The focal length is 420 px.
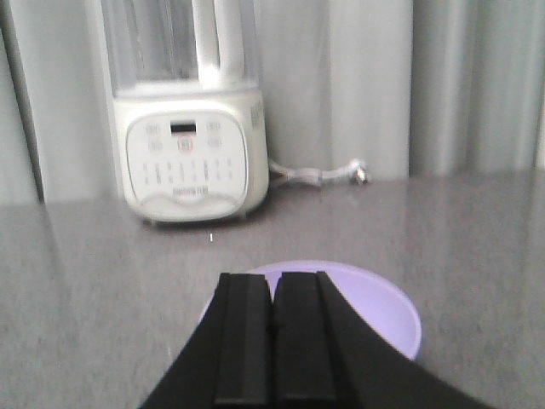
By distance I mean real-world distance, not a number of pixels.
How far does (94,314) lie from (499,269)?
0.381 metres

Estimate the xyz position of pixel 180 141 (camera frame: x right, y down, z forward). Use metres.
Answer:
(-0.113, -0.060, 0.516)

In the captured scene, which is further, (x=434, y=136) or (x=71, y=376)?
(x=434, y=136)

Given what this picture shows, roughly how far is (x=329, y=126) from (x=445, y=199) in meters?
0.223

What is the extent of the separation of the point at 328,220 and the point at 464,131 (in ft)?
1.165

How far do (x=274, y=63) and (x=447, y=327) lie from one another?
0.487m

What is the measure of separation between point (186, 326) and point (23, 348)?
12.8 cm

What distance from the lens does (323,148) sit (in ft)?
2.389

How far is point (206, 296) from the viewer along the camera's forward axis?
1.301ft

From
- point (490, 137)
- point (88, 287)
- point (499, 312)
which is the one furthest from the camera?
point (490, 137)

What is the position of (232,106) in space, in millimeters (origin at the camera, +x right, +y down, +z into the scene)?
(-49, -104, 520)

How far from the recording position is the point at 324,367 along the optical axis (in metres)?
0.076

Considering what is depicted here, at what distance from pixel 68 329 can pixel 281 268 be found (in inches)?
7.46

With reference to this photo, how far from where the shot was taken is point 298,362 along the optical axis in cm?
7.7

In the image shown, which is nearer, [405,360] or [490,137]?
[405,360]

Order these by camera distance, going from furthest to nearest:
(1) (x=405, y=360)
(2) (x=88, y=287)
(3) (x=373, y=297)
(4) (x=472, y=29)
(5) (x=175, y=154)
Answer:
(4) (x=472, y=29)
(5) (x=175, y=154)
(2) (x=88, y=287)
(3) (x=373, y=297)
(1) (x=405, y=360)

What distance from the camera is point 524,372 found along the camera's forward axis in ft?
0.930

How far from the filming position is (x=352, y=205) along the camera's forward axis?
61.2 cm

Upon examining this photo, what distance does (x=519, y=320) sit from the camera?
0.337 m

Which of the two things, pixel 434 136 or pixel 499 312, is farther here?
pixel 434 136

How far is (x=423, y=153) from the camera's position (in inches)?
29.59

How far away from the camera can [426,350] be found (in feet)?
1.014

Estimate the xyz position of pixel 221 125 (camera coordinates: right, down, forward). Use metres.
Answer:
(-0.062, -0.080, 0.515)
